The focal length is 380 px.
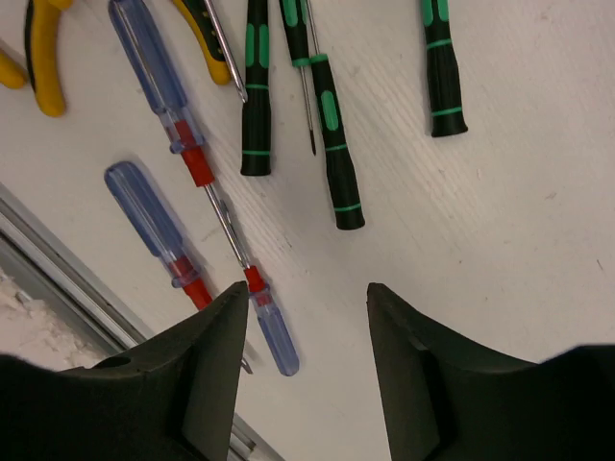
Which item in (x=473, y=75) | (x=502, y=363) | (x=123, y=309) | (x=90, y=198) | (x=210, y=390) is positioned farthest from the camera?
(x=123, y=309)

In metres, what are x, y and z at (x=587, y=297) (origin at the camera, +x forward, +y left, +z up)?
(0.249, -0.184, -0.043)

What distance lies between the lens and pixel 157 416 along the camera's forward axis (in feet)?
0.202

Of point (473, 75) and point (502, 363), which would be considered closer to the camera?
point (502, 363)

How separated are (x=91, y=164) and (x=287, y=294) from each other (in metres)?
0.170

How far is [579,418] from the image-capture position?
38mm

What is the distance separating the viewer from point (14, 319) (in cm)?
32.4

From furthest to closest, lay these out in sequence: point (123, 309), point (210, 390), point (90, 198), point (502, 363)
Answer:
point (123, 309) > point (90, 198) > point (210, 390) > point (502, 363)

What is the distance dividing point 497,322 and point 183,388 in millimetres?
237

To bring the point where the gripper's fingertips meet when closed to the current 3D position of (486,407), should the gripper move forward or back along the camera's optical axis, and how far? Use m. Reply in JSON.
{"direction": "back", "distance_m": 0.096}

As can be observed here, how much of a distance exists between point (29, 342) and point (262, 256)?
233mm

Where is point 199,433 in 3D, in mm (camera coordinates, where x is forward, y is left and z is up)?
(83, 25, -45)

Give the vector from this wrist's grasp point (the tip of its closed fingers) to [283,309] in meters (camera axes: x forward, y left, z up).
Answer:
(0.145, 0.020, -0.036)

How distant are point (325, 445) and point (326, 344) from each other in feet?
0.308

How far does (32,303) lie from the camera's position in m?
0.322

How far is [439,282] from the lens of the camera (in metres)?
0.251

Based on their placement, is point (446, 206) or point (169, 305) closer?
point (446, 206)

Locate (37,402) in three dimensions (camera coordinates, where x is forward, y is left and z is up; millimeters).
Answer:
(40, 29, -18)

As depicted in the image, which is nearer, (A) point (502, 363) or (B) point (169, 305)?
(A) point (502, 363)

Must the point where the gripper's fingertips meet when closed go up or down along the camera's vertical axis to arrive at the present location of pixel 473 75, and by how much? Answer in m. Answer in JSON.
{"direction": "up", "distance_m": 0.116}

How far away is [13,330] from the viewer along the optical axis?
0.324 meters

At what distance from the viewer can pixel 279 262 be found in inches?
10.41

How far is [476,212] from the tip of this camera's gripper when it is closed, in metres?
0.145

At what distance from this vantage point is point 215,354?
0.324 ft

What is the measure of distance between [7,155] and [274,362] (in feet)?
0.851

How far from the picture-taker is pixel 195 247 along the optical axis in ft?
0.893

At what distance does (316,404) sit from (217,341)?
0.251 m
